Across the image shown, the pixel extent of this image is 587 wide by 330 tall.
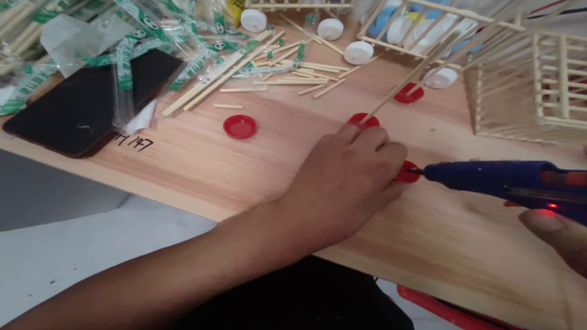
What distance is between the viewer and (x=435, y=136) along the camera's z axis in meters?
0.247

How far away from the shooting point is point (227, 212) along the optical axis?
194 millimetres

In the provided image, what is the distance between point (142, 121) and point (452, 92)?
1.182ft

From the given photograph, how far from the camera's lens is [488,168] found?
145 mm

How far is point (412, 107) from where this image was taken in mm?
251

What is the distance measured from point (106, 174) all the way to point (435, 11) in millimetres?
356

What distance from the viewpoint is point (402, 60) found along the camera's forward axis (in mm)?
266

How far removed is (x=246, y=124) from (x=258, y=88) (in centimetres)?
6.5

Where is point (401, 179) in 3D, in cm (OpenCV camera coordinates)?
(10.2, 1.7, 21.0)

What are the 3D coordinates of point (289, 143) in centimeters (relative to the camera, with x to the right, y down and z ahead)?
(-0.5, -3.0, 22.0)

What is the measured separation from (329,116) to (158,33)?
21.1cm

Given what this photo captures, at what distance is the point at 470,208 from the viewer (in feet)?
0.746

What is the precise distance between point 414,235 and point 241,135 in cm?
20.5

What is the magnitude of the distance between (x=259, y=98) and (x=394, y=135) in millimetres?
161

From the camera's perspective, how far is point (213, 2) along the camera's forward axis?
0.701ft

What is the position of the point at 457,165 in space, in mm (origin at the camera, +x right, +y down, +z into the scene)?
(120, 0, 163)

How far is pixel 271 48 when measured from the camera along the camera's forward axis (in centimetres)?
24.7

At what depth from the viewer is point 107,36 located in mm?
197
